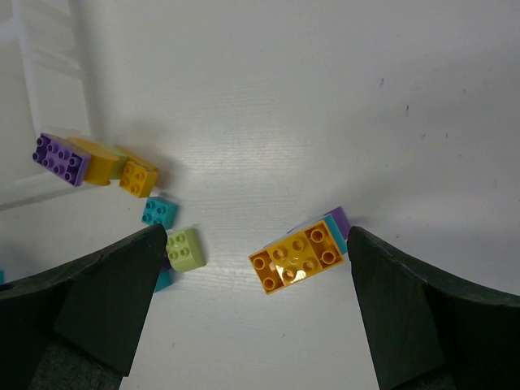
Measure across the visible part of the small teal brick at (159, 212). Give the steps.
Real size ≈ 3.6 cm
Edges: (145, 208), (174, 217)
Apparent size = √((174 - 145)² + (217 - 208)²) = 30 px
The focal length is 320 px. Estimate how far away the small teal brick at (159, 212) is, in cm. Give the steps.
Depth = focal length × real size / apparent size = 320 × 3.6 / 30 = 38.4 cm
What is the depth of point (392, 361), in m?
0.096
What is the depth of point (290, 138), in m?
0.338
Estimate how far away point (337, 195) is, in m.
0.326
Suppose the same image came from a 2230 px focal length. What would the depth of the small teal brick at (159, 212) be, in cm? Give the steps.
Depth = focal length × real size / apparent size = 2230 × 3.6 / 30 = 267.6 cm
